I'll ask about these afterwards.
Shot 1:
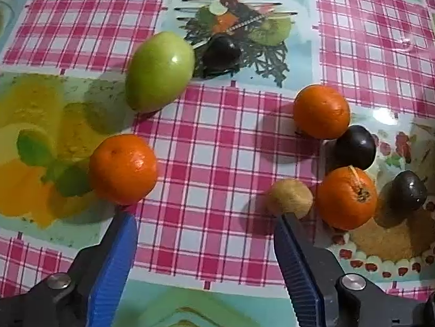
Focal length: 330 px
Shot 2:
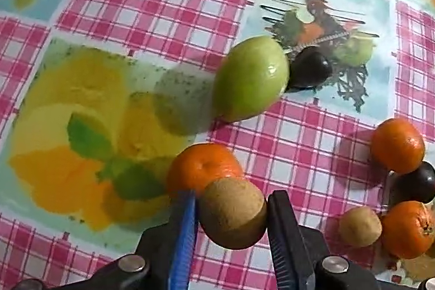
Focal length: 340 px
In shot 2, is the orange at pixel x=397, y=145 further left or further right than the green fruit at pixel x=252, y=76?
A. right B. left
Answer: A
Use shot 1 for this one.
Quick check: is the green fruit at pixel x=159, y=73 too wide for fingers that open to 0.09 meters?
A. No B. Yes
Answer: A
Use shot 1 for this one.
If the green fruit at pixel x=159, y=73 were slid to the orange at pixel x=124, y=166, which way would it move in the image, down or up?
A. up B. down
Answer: B
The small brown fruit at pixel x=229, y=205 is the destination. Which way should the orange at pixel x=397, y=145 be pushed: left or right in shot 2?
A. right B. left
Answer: B
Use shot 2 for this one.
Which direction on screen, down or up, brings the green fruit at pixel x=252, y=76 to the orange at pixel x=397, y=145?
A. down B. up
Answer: A
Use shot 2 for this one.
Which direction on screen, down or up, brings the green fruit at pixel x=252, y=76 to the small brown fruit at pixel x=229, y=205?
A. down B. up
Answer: A
